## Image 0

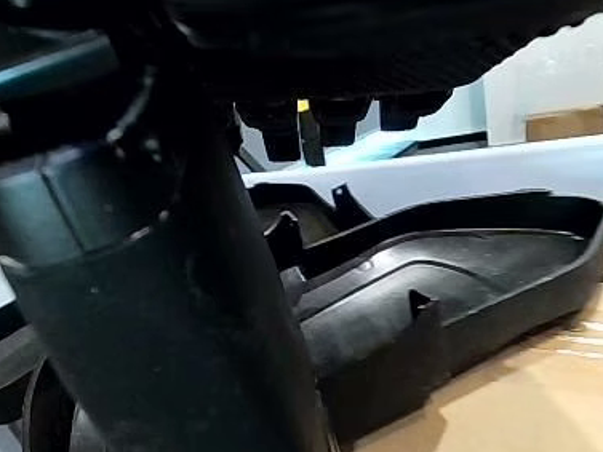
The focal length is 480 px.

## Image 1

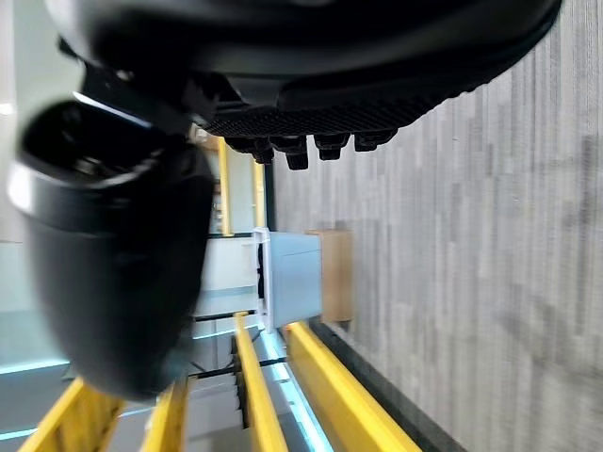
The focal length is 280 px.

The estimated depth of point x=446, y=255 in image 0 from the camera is 22.9 centimetres.
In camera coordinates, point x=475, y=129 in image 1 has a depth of 81.3 centimetres.
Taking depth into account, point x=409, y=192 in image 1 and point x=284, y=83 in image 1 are 111.4 centimetres apart.
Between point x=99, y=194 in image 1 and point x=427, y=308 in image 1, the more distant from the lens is point x=427, y=308 in image 1.
